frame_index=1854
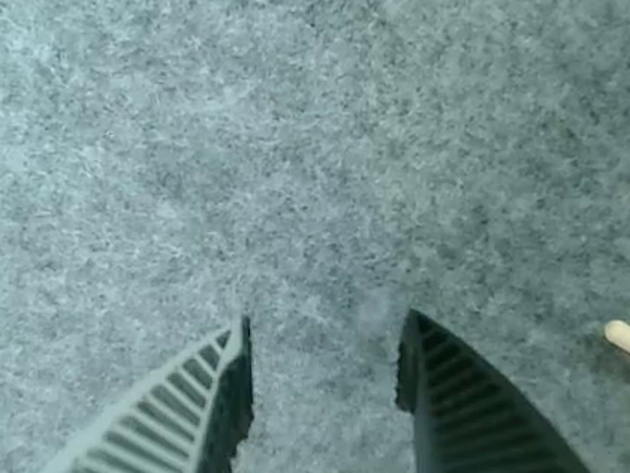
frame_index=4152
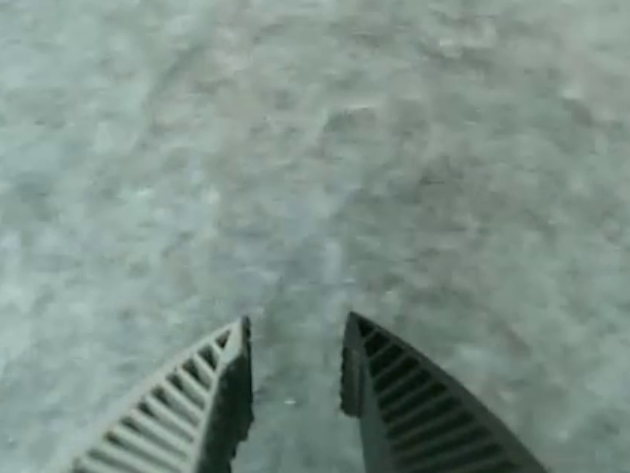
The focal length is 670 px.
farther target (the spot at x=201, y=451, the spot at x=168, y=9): the spot at x=168, y=9
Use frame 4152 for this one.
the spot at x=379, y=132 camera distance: 164 millimetres
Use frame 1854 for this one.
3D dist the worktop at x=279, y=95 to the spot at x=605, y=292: 94 millimetres
